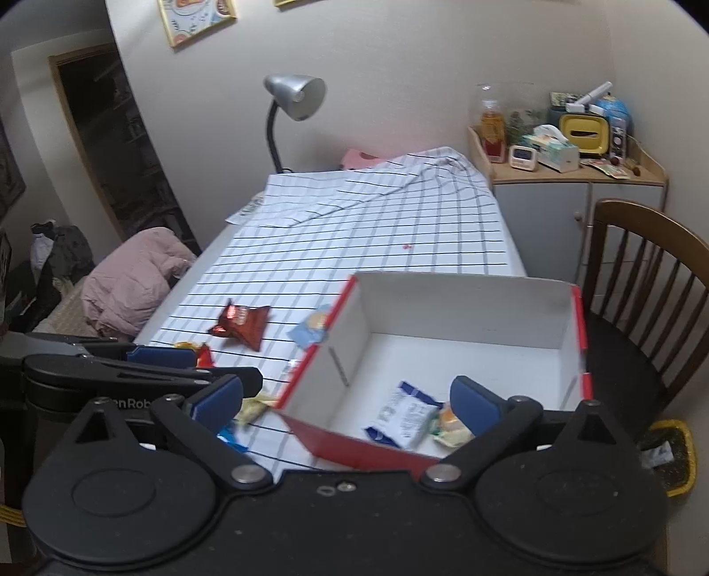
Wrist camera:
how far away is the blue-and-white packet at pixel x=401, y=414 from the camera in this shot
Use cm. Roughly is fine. 35 cm
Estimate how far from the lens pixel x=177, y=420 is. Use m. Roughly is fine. 0.07 m
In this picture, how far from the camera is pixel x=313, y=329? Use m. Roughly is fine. 0.51 m
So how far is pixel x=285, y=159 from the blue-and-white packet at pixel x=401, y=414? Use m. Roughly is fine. 1.10 m
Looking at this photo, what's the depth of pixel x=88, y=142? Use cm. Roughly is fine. 231 cm
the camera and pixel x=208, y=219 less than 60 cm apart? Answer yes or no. No
